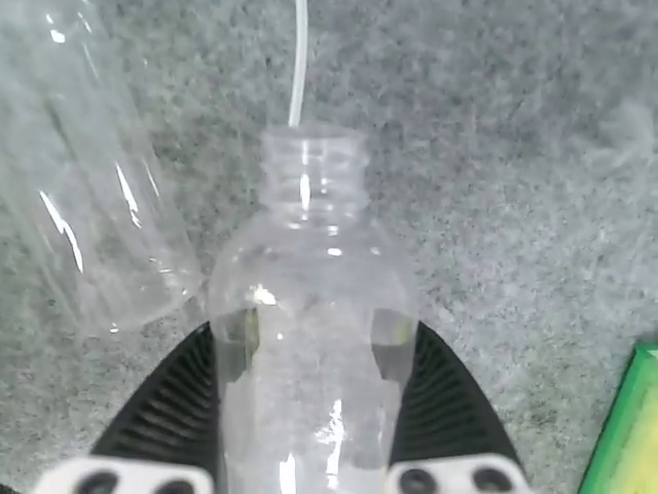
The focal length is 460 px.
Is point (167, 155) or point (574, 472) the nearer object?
point (167, 155)

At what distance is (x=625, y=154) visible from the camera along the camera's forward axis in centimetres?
16.9

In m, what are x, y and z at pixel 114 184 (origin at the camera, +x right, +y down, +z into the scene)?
(-0.077, -0.022, 0.161)

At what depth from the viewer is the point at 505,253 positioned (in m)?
0.18

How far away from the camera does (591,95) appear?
16.1 centimetres

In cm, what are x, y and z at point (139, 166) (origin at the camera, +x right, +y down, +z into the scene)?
(-6.8, -2.8, 15.9)

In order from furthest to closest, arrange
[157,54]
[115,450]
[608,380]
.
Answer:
[608,380]
[157,54]
[115,450]

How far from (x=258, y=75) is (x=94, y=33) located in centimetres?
5.1

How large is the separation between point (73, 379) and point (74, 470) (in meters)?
0.13

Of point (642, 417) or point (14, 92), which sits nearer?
point (14, 92)

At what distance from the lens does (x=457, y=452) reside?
84mm

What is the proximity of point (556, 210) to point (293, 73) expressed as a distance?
109mm

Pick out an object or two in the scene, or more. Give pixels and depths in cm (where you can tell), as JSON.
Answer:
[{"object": "thin white tube", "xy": [300, 62], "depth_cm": 15.2}, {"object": "uncapped bottle", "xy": [309, 310]}]

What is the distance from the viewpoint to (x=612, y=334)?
0.644ft

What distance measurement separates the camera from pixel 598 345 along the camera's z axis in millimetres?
198

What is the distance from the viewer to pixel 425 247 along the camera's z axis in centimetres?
17.8

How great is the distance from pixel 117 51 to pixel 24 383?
134mm

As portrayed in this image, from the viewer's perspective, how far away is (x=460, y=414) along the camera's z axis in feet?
0.30
